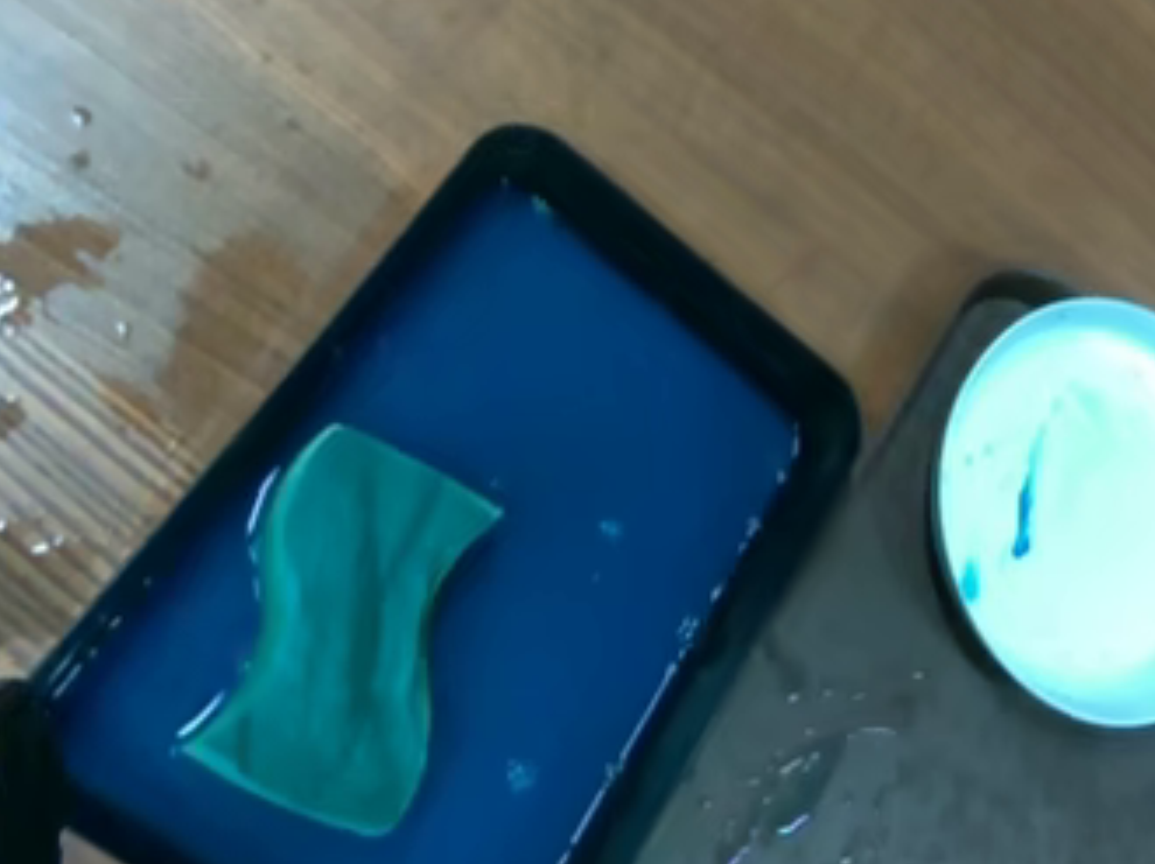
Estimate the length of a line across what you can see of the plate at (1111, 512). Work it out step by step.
Actual span ≈ 19.0 cm
Edges: (1106, 299), (1106, 725)
Apparent span = 725 − 299 = 426 px
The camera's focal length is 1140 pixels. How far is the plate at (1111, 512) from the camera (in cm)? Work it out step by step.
Distance from the camera = focal length × actual span ÷ apparent span = 1140 × 19.0 ÷ 426 = 50.8 cm
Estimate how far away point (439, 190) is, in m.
0.433
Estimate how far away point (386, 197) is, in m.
0.427
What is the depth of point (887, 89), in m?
0.540
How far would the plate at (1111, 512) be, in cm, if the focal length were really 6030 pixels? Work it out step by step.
Distance from the camera = focal length × actual span ÷ apparent span = 6030 × 19.0 ÷ 426 = 268.9 cm
